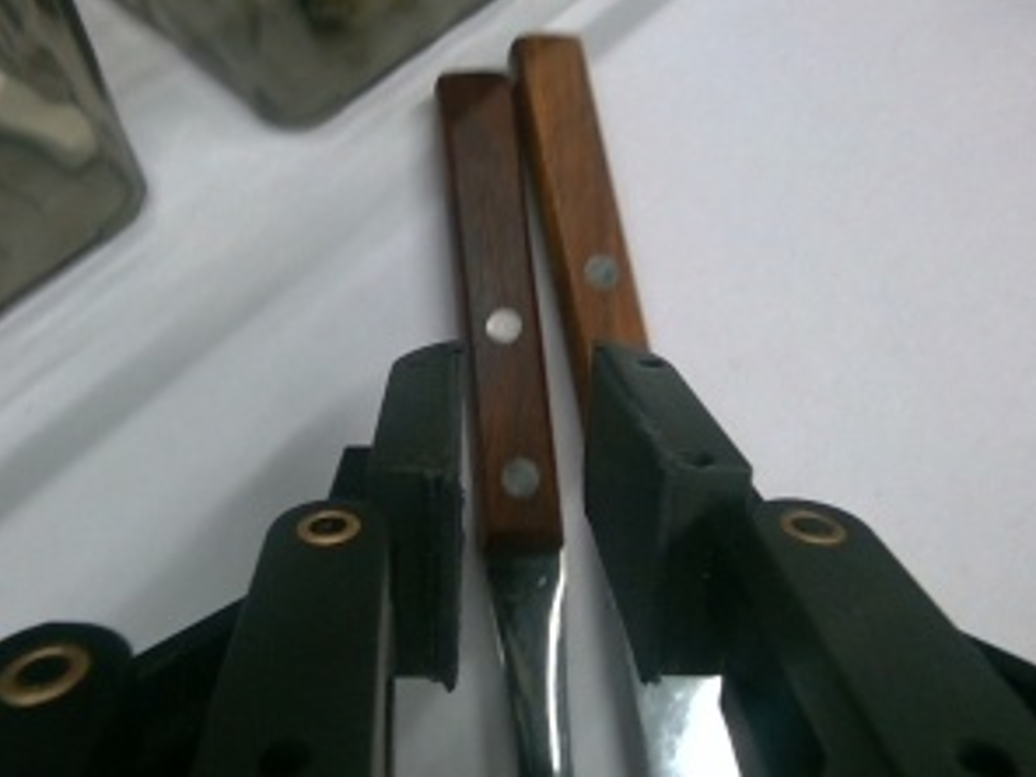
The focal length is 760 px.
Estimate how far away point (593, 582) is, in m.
0.122
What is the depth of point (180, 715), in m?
0.062
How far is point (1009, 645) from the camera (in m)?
0.122
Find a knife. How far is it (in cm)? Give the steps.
Pixel: (512, 453)
Endpoints: (474, 427), (548, 420)
Span in the image = √((548 − 474)² + (427 − 420)²) = 74 px
Physical span ≈ 1.2 cm
Depth = focal length × physical span / span in the image = 760 × 1.2 / 74 = 12.3 cm
